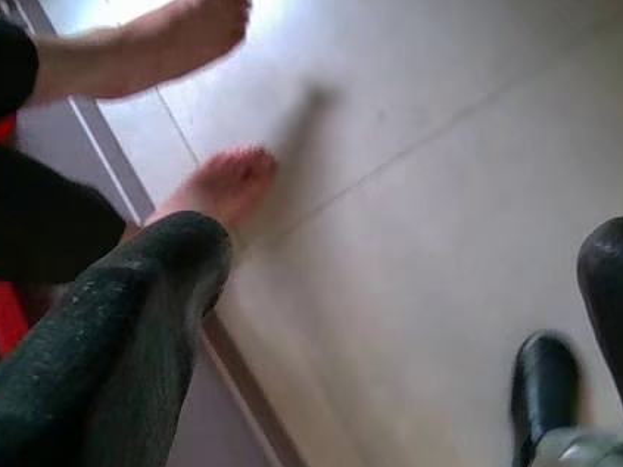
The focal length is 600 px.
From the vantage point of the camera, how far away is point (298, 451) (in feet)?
2.250

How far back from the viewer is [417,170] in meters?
0.703

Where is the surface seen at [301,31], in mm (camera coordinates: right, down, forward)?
(-13, -259, 768)

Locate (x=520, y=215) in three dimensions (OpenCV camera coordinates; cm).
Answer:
(23.5, -2.0, 66.0)

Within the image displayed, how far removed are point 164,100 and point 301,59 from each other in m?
0.182

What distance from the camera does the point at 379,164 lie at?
2.346 ft

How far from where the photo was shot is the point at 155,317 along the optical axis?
0.075 m

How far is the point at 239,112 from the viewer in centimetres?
76.6

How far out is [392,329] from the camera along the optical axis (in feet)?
2.231

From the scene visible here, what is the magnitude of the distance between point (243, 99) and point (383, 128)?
0.602ft

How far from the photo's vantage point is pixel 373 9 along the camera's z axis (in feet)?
2.485

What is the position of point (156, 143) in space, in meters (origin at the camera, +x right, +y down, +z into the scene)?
(-0.196, -0.116, 0.787)

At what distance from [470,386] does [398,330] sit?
0.098 metres

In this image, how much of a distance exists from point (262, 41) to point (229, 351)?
0.389 m

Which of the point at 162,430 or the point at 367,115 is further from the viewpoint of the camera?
the point at 367,115

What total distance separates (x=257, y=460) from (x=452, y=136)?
0.432 m

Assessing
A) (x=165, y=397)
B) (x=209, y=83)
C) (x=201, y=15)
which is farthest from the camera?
(x=209, y=83)

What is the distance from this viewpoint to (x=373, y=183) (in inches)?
28.06

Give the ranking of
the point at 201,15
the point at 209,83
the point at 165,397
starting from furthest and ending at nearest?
the point at 209,83, the point at 201,15, the point at 165,397

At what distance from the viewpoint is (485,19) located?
73.7 cm

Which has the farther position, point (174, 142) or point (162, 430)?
point (174, 142)

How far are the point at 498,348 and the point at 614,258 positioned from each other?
587 millimetres

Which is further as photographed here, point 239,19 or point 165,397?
point 239,19
